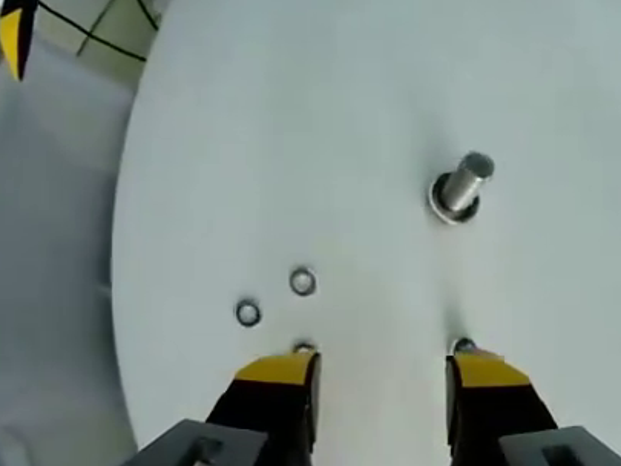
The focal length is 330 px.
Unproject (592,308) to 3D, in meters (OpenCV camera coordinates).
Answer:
(0.213, 0.064, 0.177)

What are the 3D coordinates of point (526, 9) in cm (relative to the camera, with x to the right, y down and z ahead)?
(24.8, -27.2, 25.8)

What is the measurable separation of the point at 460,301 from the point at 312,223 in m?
0.115

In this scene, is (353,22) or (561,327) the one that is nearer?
(561,327)

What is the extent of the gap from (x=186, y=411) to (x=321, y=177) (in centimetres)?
20.5

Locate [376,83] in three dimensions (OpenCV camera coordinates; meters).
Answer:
(0.052, -0.126, 0.250)

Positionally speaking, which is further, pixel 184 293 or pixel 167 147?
pixel 167 147

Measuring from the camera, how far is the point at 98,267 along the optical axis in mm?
249

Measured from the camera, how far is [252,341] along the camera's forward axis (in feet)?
0.697

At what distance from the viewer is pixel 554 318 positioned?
0.182 metres

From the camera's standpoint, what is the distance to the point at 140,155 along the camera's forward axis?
0.267 meters

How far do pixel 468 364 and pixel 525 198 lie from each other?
179 mm

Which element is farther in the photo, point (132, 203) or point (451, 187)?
point (132, 203)

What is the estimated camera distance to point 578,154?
20.8cm

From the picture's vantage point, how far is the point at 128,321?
0.753 ft

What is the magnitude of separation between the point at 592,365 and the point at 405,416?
0.507 ft

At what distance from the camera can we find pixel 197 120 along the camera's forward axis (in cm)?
26.6

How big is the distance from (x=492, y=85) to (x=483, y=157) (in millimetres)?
142

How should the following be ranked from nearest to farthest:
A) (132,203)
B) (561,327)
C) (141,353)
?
(561,327)
(141,353)
(132,203)

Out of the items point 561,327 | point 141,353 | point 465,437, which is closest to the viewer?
point 465,437

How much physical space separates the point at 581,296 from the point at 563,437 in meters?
0.202

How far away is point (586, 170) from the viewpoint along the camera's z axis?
0.203 m

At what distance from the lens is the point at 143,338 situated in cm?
22.4
